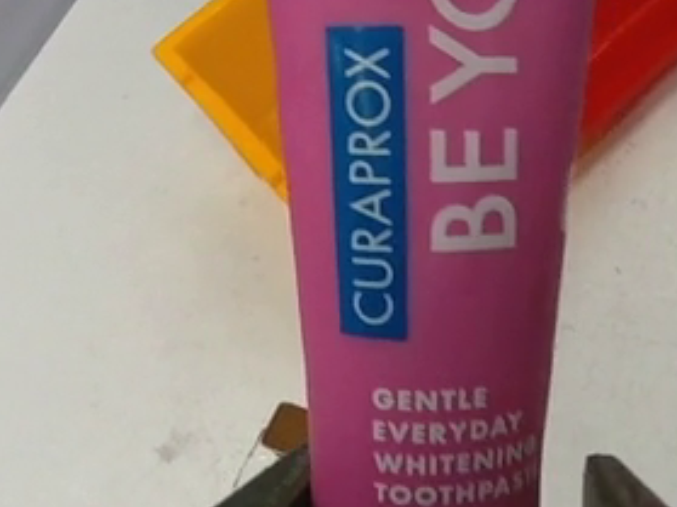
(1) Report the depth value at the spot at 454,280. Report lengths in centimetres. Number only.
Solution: 10.0
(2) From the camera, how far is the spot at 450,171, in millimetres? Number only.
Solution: 98
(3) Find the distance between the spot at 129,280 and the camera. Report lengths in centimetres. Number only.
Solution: 55.0
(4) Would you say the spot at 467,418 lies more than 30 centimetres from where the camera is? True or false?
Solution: False.
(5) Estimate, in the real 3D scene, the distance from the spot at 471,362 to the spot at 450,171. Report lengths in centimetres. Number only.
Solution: 2.1
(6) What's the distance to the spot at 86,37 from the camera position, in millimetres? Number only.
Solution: 670
